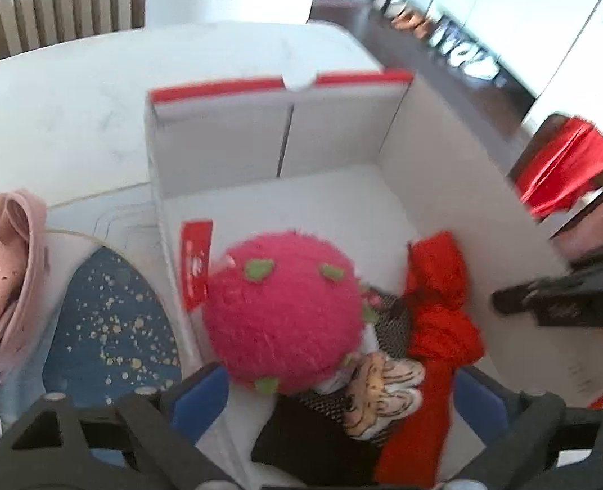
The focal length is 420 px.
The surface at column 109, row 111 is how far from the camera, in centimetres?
38 centimetres
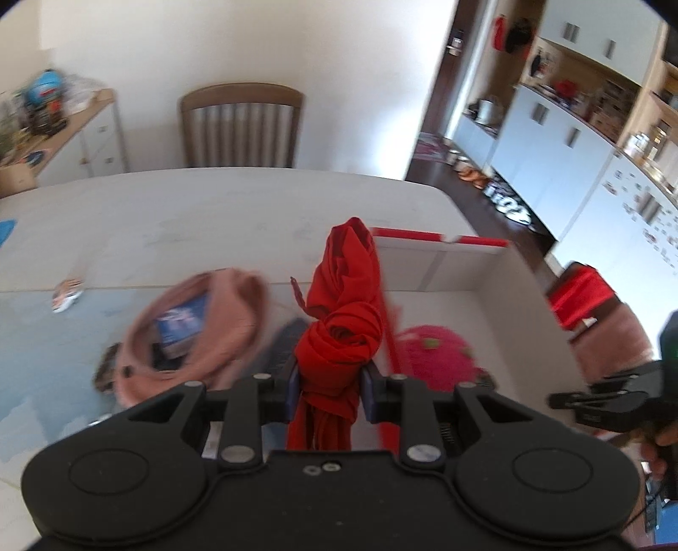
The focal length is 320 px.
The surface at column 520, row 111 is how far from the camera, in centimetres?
174 centimetres
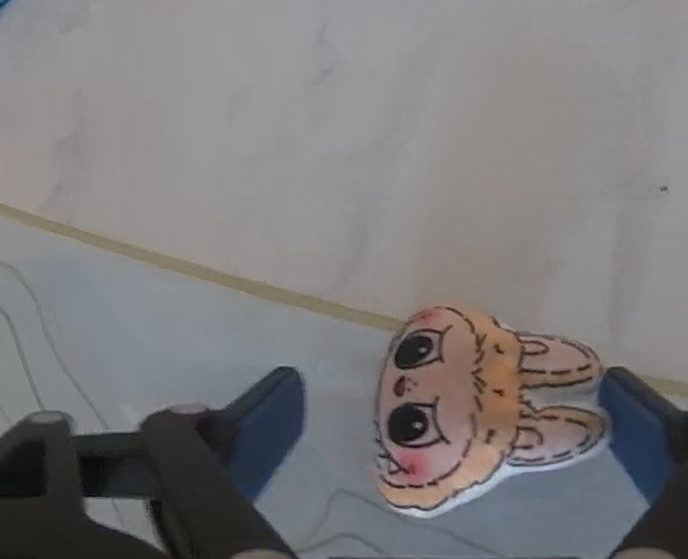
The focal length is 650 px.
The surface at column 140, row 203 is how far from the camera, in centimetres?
21 centimetres
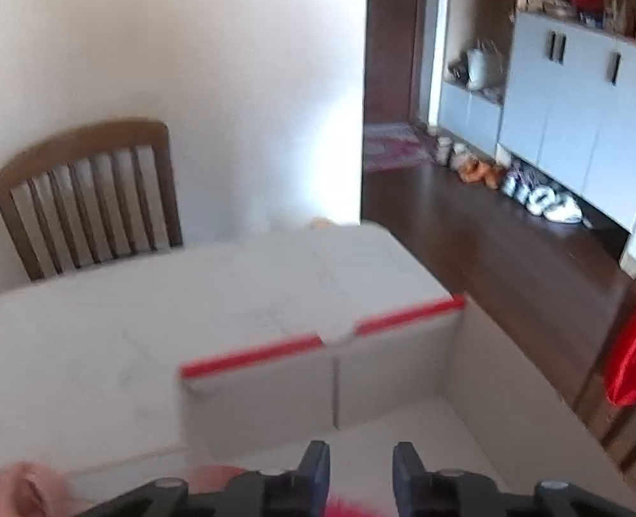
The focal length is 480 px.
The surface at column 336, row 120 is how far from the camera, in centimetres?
127 centimetres
